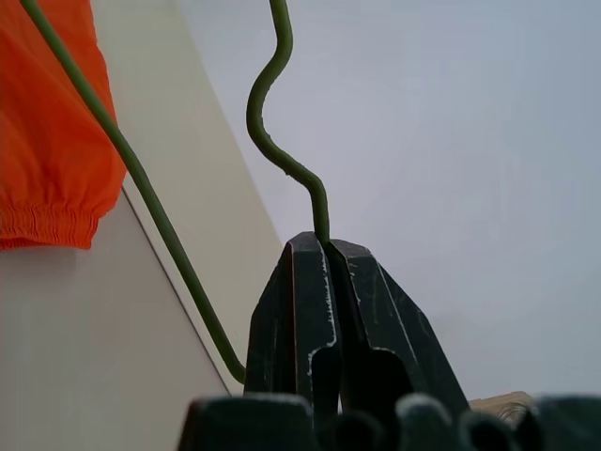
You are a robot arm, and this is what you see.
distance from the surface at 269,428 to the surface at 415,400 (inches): 0.9
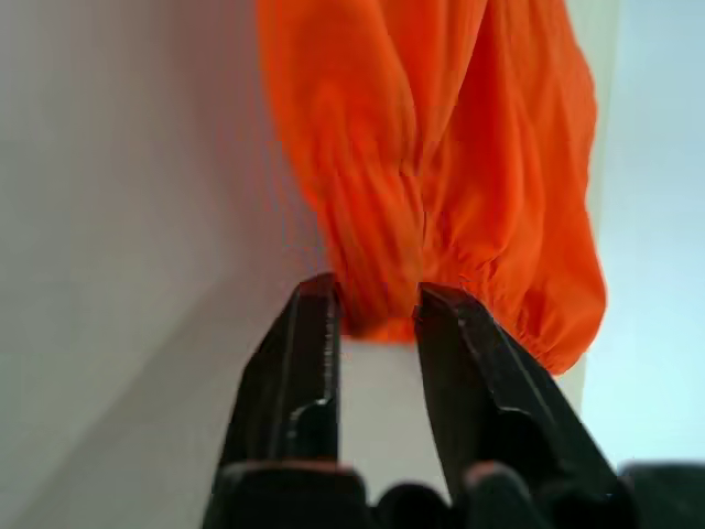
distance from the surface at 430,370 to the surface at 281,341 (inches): 1.2
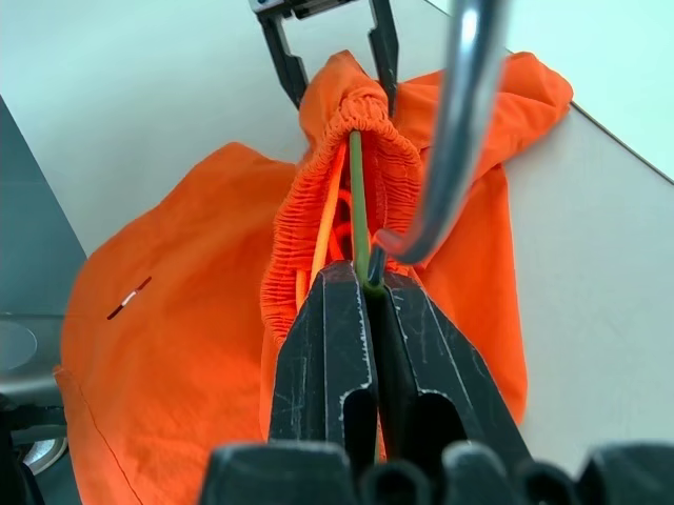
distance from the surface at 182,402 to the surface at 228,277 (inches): 2.9
